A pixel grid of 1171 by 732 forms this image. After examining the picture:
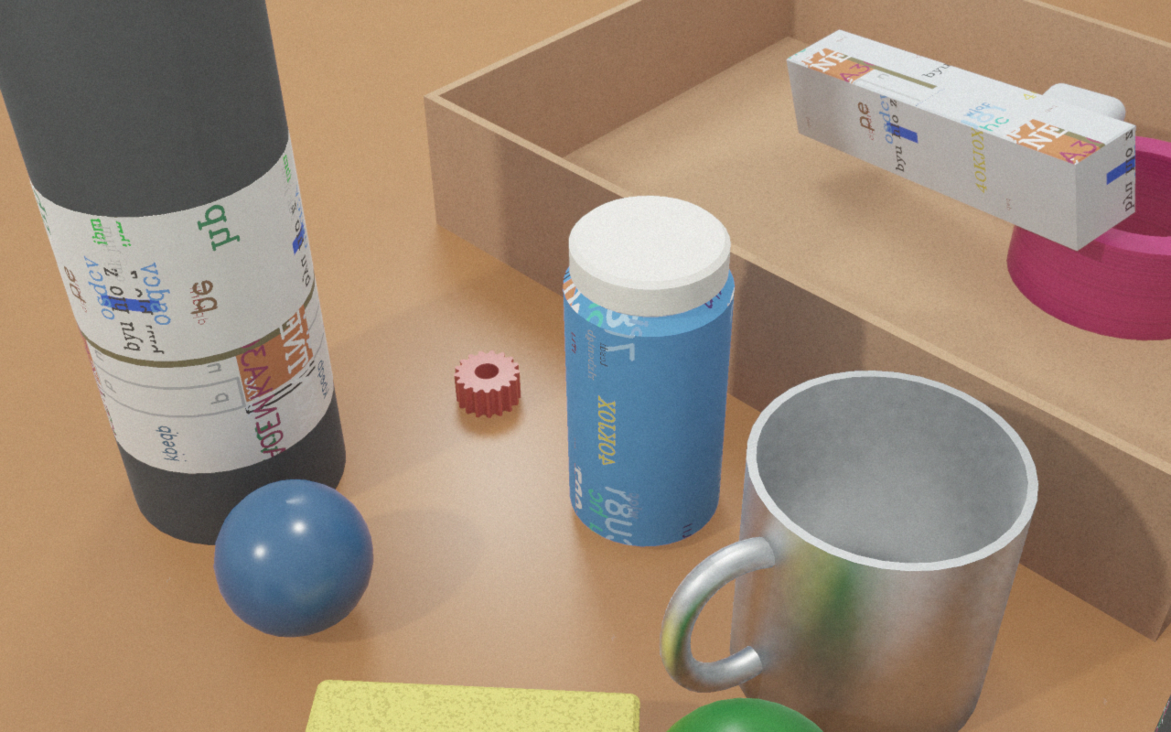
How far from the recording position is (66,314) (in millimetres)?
643

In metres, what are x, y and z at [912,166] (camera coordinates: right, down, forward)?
(0.159, -0.097, 0.645)

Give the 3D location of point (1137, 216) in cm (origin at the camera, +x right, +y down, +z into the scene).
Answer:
(27.9, -7.6, 66.9)

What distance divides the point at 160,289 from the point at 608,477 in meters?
0.173

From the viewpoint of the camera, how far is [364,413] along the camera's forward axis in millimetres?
585

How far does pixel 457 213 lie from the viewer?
2.230 ft

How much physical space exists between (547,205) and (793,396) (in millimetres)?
215

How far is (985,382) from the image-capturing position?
0.481 metres

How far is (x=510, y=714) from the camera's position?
0.432m

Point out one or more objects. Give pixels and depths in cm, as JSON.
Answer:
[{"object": "mug", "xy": [878, 502], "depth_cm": 48.8}, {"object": "box", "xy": [968, 136], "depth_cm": 59.8}]

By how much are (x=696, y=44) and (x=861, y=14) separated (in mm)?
106

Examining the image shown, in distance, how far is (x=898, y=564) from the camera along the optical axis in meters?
0.386

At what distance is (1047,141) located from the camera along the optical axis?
0.568 metres

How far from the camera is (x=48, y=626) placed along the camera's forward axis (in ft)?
1.625

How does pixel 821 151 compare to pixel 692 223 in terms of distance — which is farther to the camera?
pixel 821 151

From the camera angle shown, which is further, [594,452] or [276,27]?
[276,27]

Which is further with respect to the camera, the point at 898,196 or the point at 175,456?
the point at 898,196

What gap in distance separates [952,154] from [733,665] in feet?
0.946
